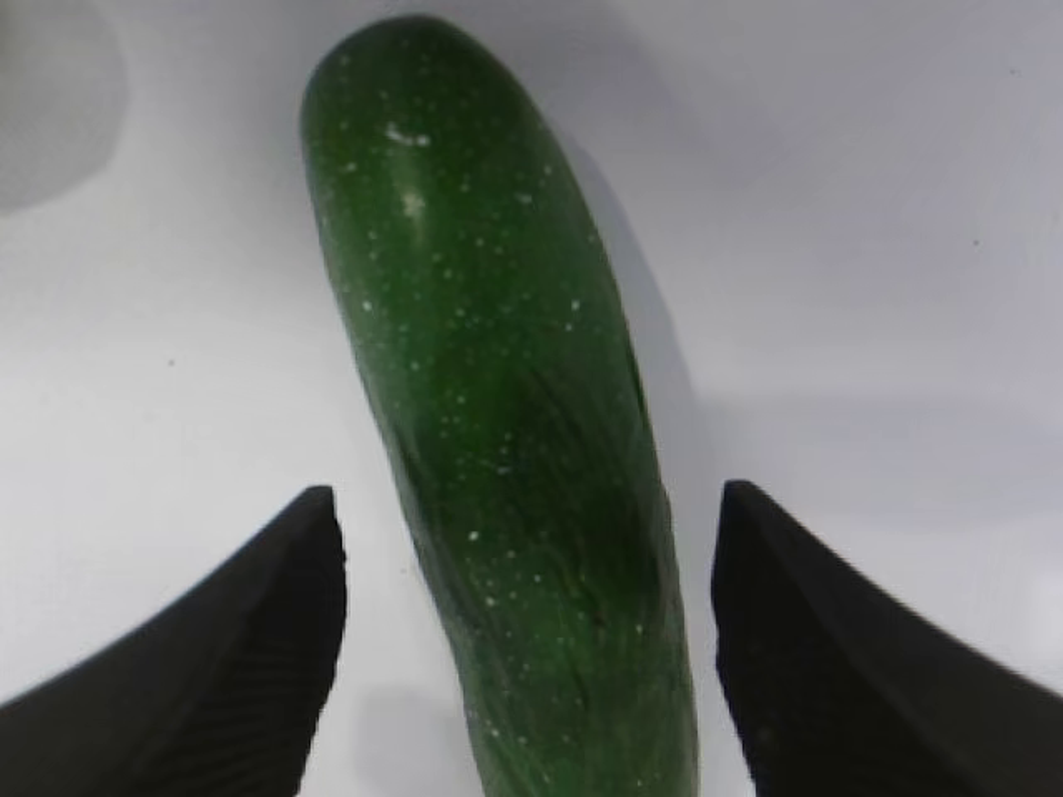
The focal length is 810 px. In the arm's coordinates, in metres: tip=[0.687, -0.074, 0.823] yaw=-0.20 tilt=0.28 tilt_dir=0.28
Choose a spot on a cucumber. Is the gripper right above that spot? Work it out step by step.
Cucumber: at (500, 432)
Spot straight below the gripper: (527, 539)
Offset right in the image ≈ -0.005 m
Offset up in the image ≈ 0.018 m
Image right, in the arm's axes = (cos(yaw), sin(yaw)) = (cos(-0.20), sin(-0.20)) = (0.980, -0.199)
Image up, in the arm's axes = (-sin(yaw), cos(yaw)) = (0.199, 0.980)
Move = offset right · image right + offset up · image up = -0.005 · (0.980, -0.199) + 0.018 · (0.199, 0.980) = (-0.001, 0.019) m
Target = tip + move = (0.687, -0.074) + (-0.001, 0.019) = (0.686, -0.055) m
Length of the move = √((-0.001)² + 0.019²) = 0.019 m
Lined up (within 0.02 m)? 0.019 < 0.02, so yes
